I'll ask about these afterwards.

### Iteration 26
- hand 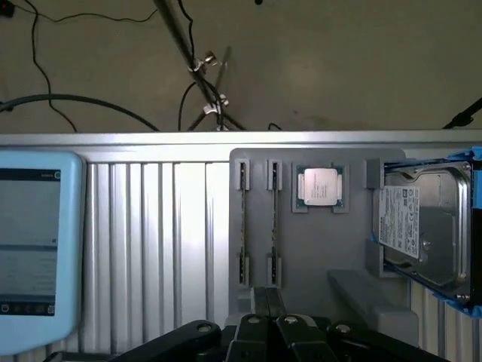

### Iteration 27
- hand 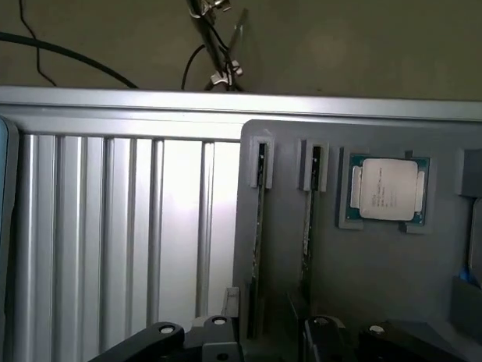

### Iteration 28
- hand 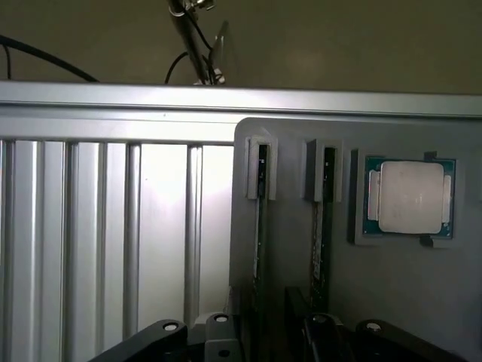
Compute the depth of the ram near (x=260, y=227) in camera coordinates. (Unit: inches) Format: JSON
{"value_in": 6.9}
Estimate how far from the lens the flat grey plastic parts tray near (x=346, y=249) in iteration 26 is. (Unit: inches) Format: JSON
{"value_in": 13.7}
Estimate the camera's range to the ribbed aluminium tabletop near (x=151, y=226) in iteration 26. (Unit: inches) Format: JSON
{"value_in": 14.4}
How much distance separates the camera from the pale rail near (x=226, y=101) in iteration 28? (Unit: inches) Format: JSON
{"value_in": 7.6}
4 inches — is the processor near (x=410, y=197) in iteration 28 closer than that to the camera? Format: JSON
{"value": false}
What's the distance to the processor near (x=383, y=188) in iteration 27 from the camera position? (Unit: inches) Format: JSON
{"value_in": 8.3}
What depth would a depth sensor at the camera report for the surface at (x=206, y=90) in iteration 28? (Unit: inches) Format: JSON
{"value_in": 7.6}
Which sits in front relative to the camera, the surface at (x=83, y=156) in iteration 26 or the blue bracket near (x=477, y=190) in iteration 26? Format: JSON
{"value": "blue bracket near (x=477, y=190) in iteration 26"}
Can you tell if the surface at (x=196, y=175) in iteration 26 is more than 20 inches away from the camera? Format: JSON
{"value": false}
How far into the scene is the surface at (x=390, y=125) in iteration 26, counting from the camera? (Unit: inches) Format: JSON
{"value_in": 47.5}
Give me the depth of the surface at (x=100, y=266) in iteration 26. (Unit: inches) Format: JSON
{"value_in": 14.4}
